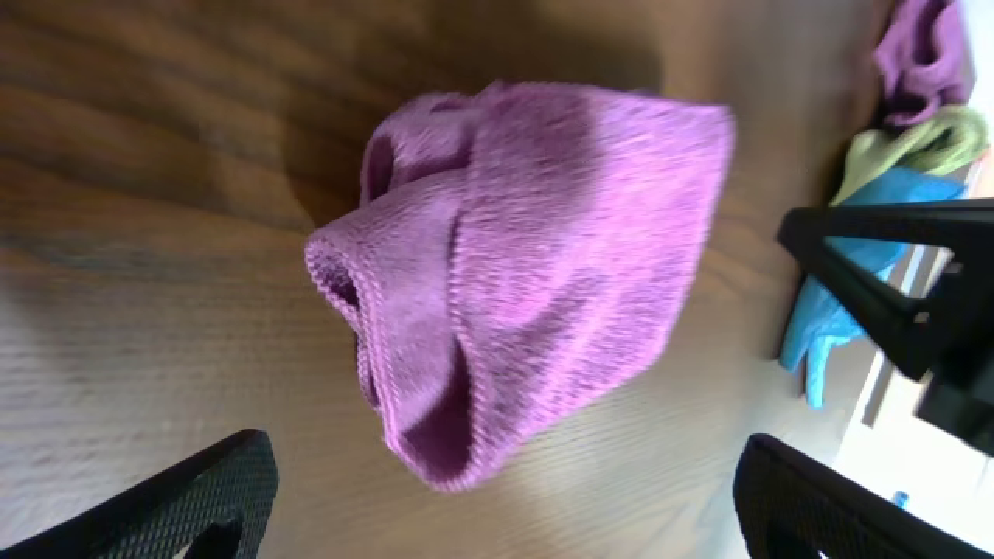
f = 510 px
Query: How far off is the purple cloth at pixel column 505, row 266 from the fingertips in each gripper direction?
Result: right 2 mm, up 17 mm, forward 51 mm
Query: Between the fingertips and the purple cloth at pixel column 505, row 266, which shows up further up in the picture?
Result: the purple cloth at pixel column 505, row 266
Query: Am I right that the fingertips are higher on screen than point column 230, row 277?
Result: no
